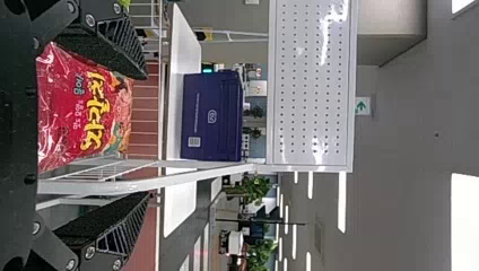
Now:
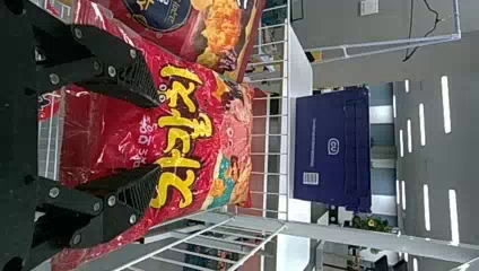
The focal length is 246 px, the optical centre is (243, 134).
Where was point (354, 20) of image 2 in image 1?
[239, 7]
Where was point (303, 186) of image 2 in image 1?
[188, 148]
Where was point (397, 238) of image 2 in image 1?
[213, 163]
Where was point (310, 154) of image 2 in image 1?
[194, 122]
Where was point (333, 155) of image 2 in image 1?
[212, 123]
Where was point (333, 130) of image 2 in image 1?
[212, 103]
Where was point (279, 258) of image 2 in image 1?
[167, 204]
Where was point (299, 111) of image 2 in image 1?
[186, 86]
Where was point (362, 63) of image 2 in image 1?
[245, 46]
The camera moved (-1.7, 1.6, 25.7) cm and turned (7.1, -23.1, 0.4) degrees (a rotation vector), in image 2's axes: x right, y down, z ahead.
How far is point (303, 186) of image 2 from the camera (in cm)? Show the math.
In image 1: (188, 148)
Lens distortion: small
With the camera's turn undone = (188, 148) rotated by (-7.1, 23.1, -0.4) degrees = (289, 179)
Parallax in x = 289 - 303 = -14 px
Pixels from centre = 289 - 243 = 46 px
Depth = (focal length · move right - pixels from centre · move ahead) / parallax = (246 · (-1.7) - 46 · 25.7) / (-14) = (-418.2 - 1182.2) / (-14) = -1600.4 / (-14) = 114.3 cm
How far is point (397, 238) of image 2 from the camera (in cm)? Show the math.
In image 1: (213, 163)
Lens distortion: small
With the camera's turn undone = (213, 163) rotated by (-7.1, 23.1, -0.4) degrees = (315, 196)
Parallax in x = 315 - 397 = -82 px
Pixels from centre = 315 - 243 = 72 px
Depth = (focal length · move right - pixels from centre · move ahead) / parallax = (246 · (-1.7) - 72 · 25.7) / (-82) = (-418.2 - 1850.4) / (-82) = -2268.6 / (-82) = 27.7 cm
